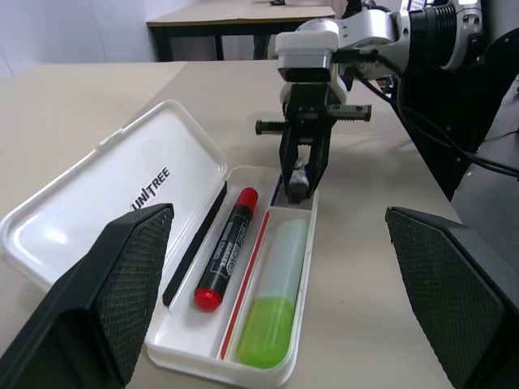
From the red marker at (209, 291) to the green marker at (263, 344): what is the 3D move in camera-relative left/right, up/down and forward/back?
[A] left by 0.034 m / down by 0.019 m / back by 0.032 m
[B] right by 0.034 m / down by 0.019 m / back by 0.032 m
B
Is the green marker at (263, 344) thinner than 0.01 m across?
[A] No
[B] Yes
A
